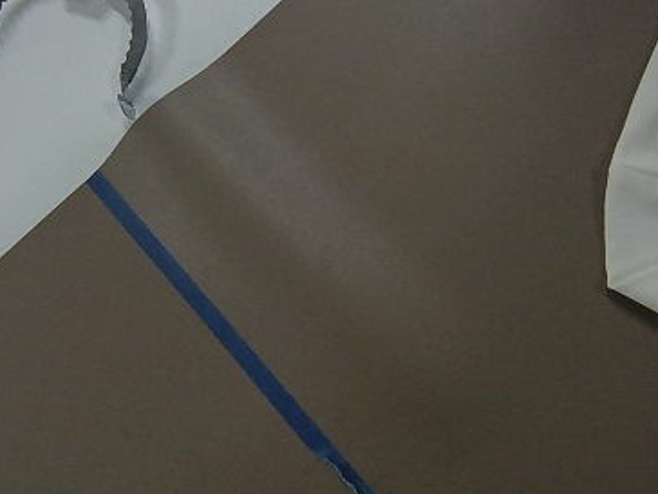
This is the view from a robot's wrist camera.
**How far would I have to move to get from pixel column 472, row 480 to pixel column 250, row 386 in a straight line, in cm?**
11.6

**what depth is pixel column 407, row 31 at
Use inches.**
17.9

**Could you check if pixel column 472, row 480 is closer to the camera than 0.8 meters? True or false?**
True.

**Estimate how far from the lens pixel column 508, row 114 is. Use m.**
0.435

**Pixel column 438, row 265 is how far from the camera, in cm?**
42.4

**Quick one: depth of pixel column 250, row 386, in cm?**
42.8

